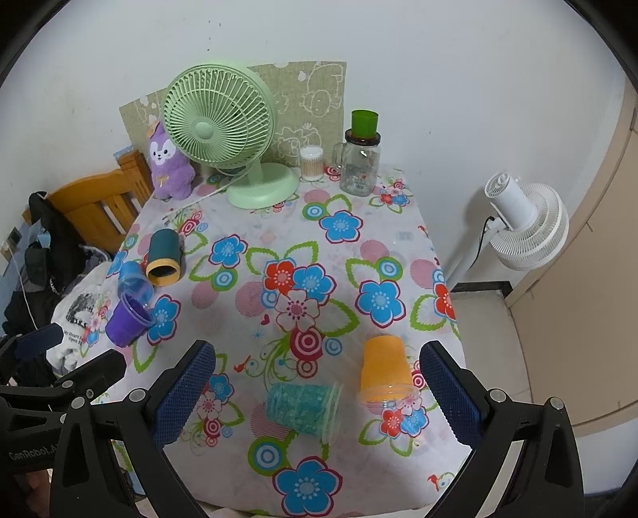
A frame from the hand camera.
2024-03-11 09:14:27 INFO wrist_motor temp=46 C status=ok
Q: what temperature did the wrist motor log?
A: 46 C
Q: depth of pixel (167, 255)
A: about 14.8 inches
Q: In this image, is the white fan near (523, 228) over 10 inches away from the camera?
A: yes
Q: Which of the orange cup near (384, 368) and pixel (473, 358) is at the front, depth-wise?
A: the orange cup near (384, 368)
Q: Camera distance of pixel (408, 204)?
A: about 20.2 inches
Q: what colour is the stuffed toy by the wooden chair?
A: purple and white
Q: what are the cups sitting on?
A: they're on a table covered with a flowery tablecloth.
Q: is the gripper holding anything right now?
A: no, both grippers are open and empty.
